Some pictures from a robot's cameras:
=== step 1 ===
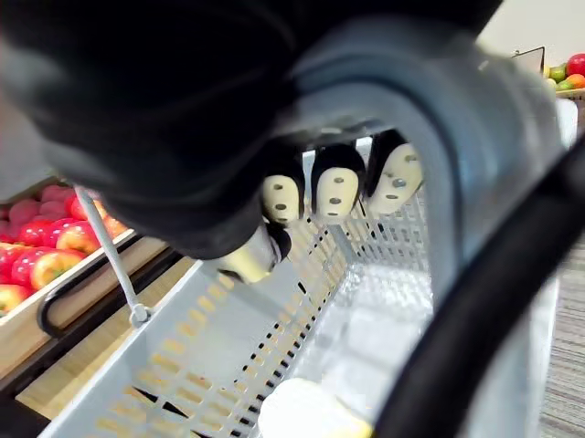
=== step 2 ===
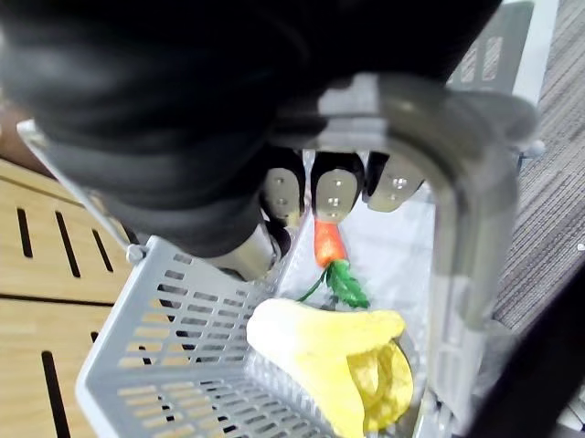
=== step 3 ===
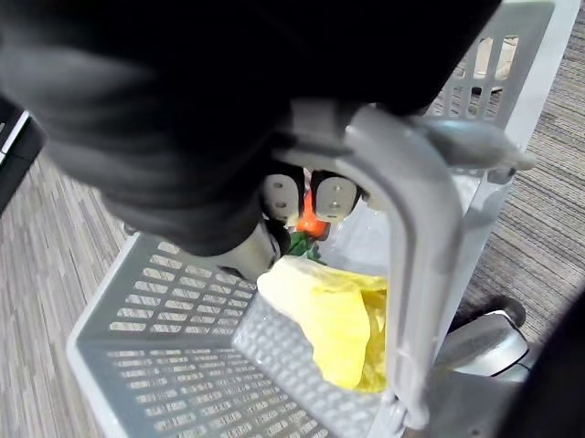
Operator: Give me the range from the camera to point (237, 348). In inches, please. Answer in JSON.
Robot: {"answer_in": 16.1}
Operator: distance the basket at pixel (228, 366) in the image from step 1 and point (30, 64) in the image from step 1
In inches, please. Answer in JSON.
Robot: {"answer_in": 10.0}
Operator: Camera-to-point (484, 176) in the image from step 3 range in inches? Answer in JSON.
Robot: {"answer_in": 5.1}
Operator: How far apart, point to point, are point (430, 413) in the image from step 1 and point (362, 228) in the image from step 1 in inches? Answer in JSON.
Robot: {"answer_in": 10.8}
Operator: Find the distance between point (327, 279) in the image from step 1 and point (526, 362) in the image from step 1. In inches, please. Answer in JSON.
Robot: {"answer_in": 10.7}
